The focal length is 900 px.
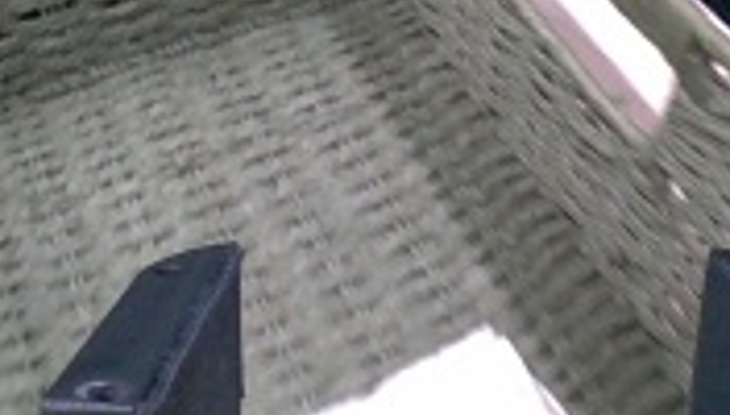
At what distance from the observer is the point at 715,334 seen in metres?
0.10

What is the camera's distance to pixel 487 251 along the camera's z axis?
0.32 m

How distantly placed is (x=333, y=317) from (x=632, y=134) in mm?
113

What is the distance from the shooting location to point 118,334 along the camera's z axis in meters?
0.08

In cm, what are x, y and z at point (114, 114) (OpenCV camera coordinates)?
(-9.9, -3.7, 35.9)

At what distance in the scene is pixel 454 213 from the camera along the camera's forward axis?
0.33 meters

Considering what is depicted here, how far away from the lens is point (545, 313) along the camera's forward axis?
305mm

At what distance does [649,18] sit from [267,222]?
0.15 m

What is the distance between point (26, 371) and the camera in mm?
290

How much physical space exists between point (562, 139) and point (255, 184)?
0.372 ft

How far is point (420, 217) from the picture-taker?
1.083 ft

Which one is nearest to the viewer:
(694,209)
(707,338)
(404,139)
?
(707,338)

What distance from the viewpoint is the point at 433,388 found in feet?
0.94

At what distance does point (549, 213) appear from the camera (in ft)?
1.08

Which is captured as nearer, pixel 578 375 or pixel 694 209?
pixel 694 209

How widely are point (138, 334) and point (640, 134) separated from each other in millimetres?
213

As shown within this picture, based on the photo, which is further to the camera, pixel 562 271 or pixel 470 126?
pixel 470 126

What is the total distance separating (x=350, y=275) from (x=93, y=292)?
0.09 meters

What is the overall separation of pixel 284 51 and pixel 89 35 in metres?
0.08

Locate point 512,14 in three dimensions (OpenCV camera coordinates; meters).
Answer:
(0.051, -0.067, 0.315)

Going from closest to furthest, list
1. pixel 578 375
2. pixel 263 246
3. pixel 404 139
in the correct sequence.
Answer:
pixel 578 375, pixel 263 246, pixel 404 139

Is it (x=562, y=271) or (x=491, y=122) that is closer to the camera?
(x=562, y=271)

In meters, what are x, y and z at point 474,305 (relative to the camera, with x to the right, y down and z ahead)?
(0.038, 0.033, 0.307)
